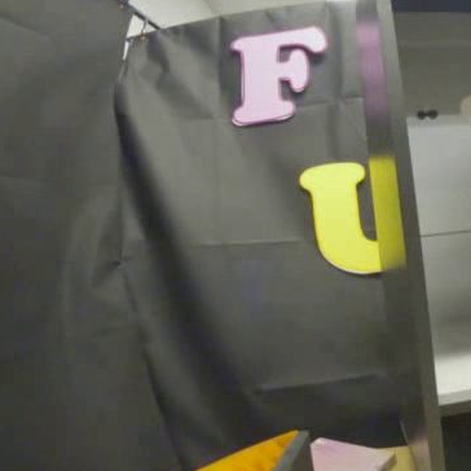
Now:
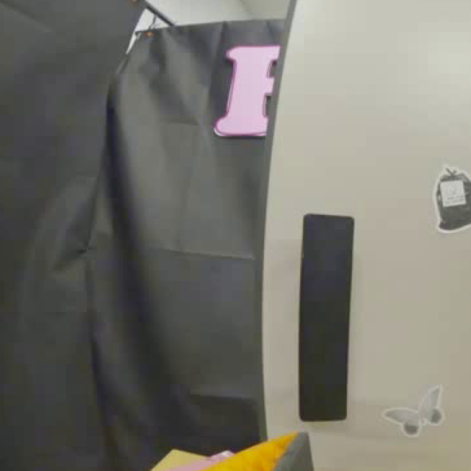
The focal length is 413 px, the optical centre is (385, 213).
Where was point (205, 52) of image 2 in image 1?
[206, 47]
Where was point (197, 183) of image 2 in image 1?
[226, 174]
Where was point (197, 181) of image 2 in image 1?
[225, 173]
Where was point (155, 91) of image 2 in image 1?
[163, 91]
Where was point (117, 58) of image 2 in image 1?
[115, 65]
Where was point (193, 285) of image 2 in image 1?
[243, 277]
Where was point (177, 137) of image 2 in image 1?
[196, 133]
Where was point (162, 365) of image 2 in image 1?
[224, 366]
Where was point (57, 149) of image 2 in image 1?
[74, 159]
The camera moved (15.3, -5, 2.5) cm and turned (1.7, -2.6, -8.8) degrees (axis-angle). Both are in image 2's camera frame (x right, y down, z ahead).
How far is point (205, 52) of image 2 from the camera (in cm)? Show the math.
Same point in image 1: (206, 47)
Lens distortion: too large to triangulate
Depth ≈ 112.5 cm
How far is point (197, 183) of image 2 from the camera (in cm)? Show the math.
Same point in image 1: (226, 174)
Lens distortion: too large to triangulate
Depth ≈ 102.6 cm
